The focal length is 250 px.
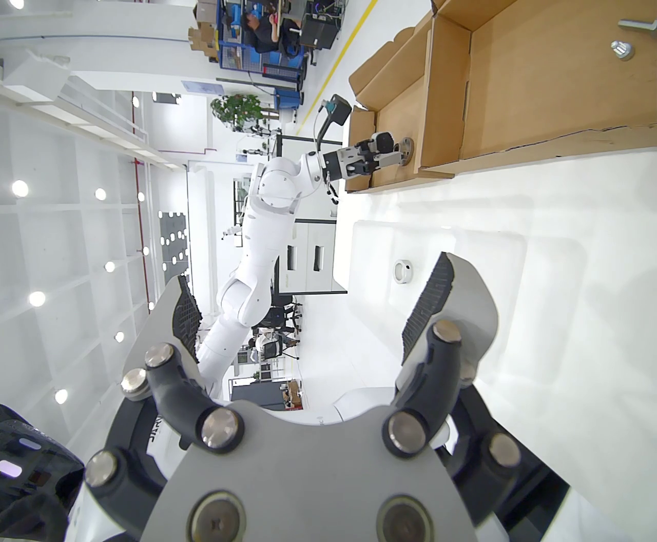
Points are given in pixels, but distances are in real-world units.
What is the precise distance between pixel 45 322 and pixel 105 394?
2018mm

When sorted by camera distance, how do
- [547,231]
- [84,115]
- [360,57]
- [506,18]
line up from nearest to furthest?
[547,231]
[506,18]
[360,57]
[84,115]

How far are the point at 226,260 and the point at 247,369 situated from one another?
2605mm

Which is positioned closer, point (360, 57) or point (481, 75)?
point (481, 75)

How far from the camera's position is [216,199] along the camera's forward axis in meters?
5.848

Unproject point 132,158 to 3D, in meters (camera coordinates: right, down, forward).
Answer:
(-4.040, -2.339, 5.359)

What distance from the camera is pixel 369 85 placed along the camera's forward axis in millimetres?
531

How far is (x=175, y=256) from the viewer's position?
19.645 ft

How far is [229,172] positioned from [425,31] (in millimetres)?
6131

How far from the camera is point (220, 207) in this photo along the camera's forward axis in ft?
19.346

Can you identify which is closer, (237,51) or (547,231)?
(547,231)

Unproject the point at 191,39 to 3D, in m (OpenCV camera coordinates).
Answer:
(-1.782, -3.280, 3.396)

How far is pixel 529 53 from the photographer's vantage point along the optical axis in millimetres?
248

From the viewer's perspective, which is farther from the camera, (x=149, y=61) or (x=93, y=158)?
(x=93, y=158)

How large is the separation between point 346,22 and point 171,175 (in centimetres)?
487.3

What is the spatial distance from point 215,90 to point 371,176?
481.2 centimetres

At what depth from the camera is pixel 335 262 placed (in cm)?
100.4

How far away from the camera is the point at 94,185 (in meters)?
4.328

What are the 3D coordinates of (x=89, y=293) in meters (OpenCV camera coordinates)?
(-3.969, 0.529, 4.249)

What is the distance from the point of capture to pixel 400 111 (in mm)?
520

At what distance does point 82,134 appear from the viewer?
3.725 meters

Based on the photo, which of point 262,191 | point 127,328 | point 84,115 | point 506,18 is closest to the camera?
point 506,18

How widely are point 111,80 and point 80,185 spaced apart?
177.4 centimetres
